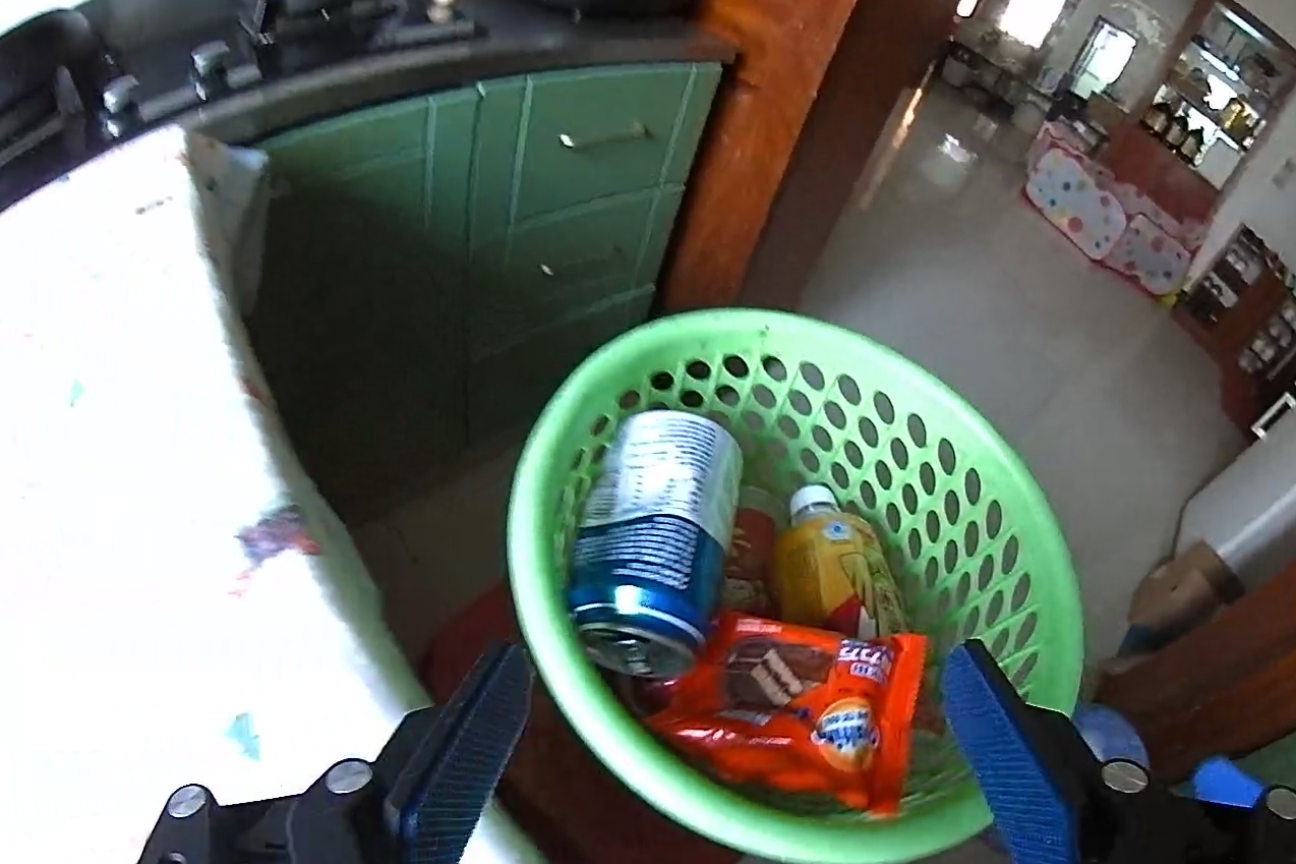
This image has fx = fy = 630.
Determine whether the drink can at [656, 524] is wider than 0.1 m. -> No.
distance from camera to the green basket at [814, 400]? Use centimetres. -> 36.6 cm.
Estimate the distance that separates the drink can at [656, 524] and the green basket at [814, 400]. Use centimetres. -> 15.1 cm.
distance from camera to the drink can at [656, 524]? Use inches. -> 10.0 in.
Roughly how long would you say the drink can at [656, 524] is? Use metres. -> 0.119 m.
